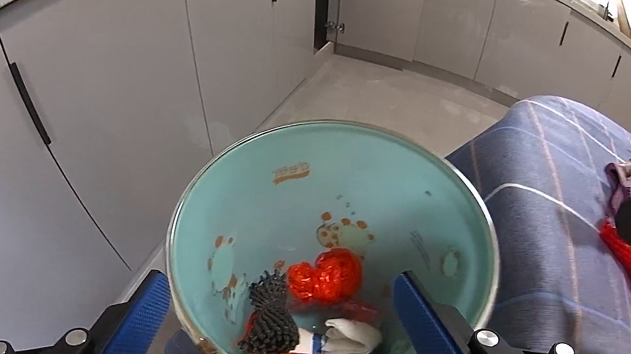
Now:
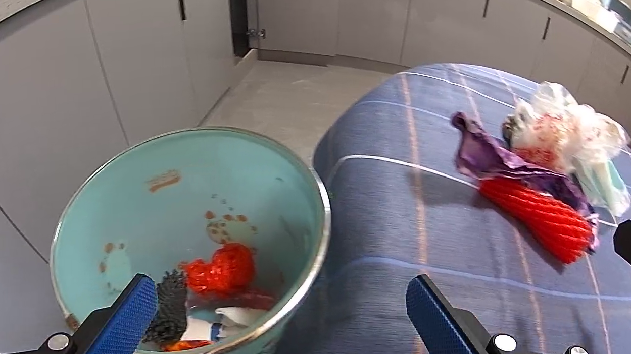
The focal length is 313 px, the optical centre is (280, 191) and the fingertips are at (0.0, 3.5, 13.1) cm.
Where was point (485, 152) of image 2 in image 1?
[624, 204]
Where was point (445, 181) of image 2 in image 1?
[581, 223]
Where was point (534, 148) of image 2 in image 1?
out of view
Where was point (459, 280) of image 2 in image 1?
[597, 319]
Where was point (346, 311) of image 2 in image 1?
[522, 343]
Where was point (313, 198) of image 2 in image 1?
[478, 223]
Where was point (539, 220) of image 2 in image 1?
out of view
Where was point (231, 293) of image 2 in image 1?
[335, 302]
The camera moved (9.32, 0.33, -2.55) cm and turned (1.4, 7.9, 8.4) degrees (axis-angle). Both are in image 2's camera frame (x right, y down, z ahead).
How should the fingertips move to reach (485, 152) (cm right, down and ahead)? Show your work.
Same point in image 1: (624, 204)
Lens distortion: too large to triangulate
Estimated depth ≈ 17.7 cm
Right of the camera ≈ 13.9 cm
Down from the camera ≈ -2.6 cm
From the fingertips = (right, down, depth) - fingertips = (13.9, -2.6, 17.7) - (0.0, 3.5, 13.1) = (13.9, -6.1, 4.6) cm
Between the fingers? no
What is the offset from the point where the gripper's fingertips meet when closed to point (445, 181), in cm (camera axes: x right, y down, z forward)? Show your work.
Same point in image 1: (581, 223)
Lens distortion: too large to triangulate
Estimated depth ≈ 22.2 cm
Right of the camera ≈ 13.1 cm
Down from the camera ≈ -0.8 cm
From the fingertips = (right, down, depth) - fingertips = (13.1, -0.8, 22.2) - (0.0, 3.5, 13.1) = (13.1, -4.3, 9.1) cm
Between the fingers? no
